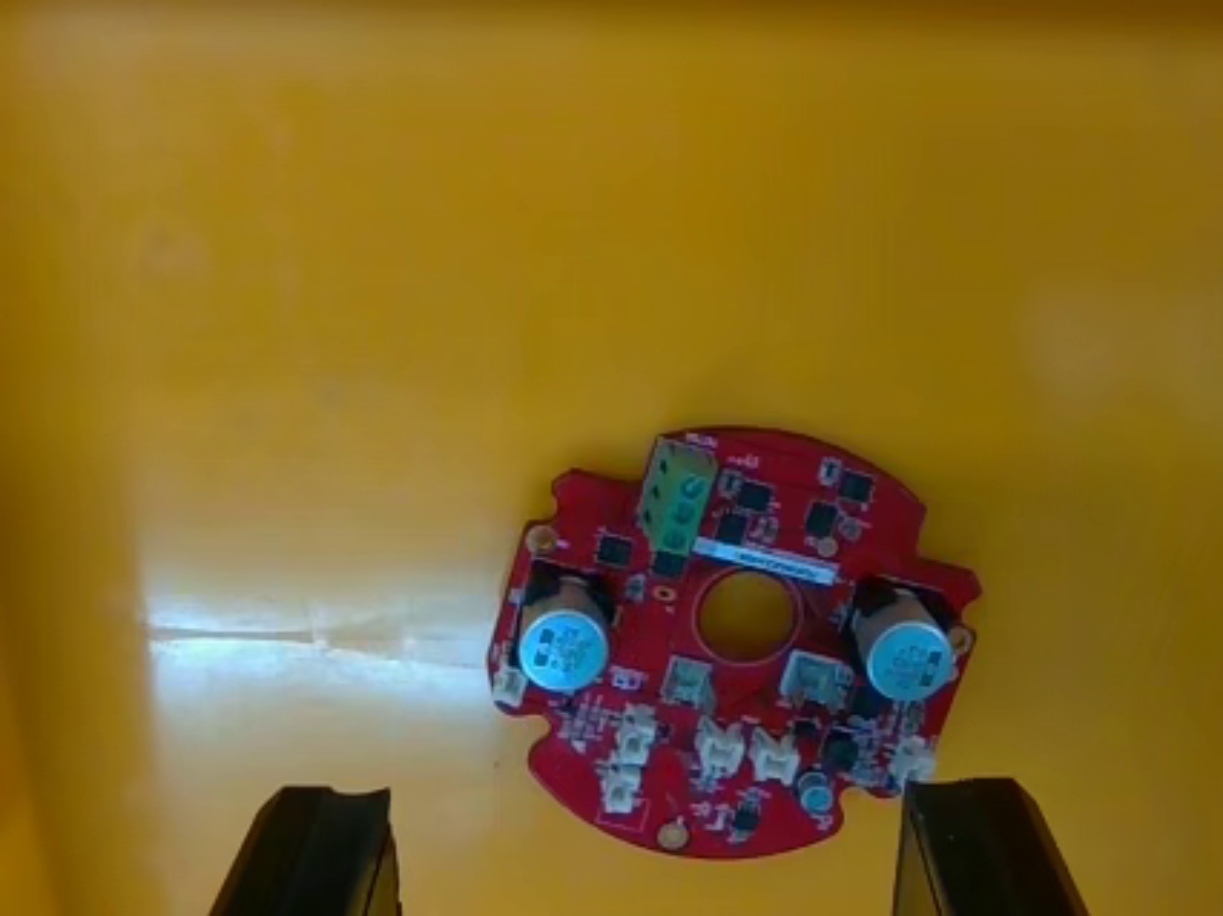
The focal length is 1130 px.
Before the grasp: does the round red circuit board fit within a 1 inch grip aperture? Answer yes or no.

No

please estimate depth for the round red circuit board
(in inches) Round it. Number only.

9

